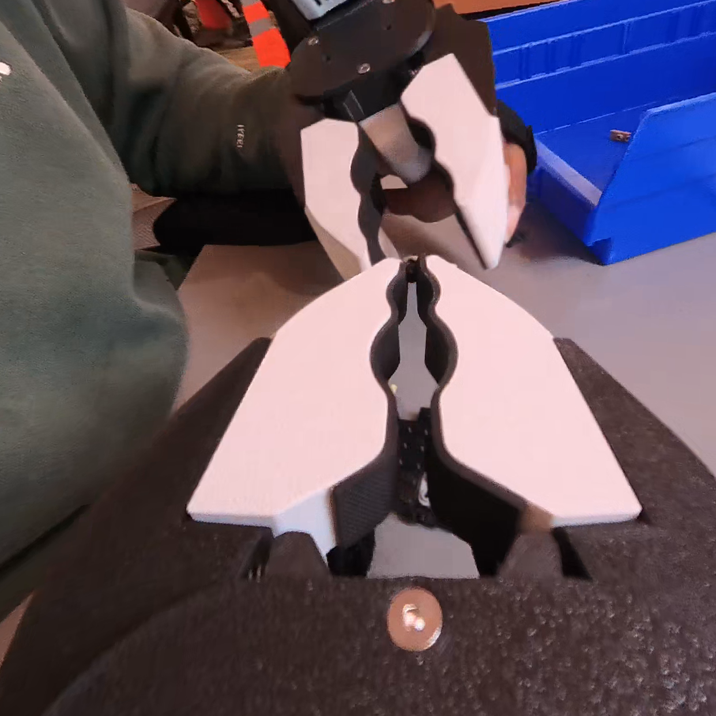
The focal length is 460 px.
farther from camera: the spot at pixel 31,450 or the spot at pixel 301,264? The spot at pixel 301,264 is further away.
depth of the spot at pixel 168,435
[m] The spot at pixel 168,435 sits about 0.082 meters away.
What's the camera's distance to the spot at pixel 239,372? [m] The spot at pixel 239,372 sits about 0.092 meters away.
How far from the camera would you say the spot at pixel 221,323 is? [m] The spot at pixel 221,323 sits about 0.312 meters away.
